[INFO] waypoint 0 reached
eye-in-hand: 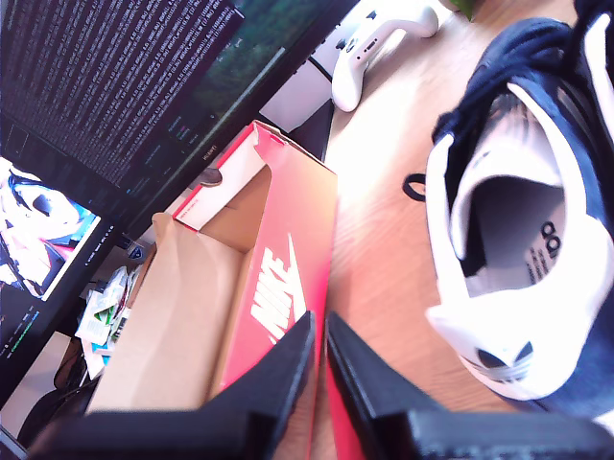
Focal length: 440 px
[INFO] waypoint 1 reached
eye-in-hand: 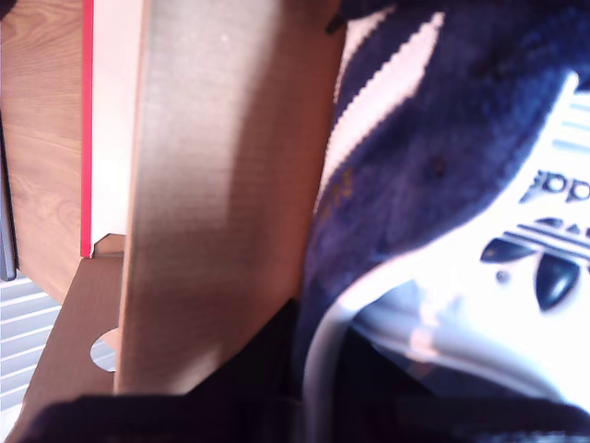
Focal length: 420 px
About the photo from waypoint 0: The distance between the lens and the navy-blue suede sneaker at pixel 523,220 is 240 mm.
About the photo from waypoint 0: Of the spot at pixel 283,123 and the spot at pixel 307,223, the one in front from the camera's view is the spot at pixel 307,223.
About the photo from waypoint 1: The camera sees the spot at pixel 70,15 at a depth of 361 mm.
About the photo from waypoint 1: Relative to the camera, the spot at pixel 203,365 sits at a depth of 131 mm.
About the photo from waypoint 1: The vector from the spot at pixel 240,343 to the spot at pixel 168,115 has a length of 78 mm.
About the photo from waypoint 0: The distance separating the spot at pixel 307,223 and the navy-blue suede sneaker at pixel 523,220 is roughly 208 mm.
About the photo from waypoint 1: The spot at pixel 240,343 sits 138 mm from the camera.
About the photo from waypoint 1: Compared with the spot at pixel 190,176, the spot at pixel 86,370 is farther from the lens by 104 mm.
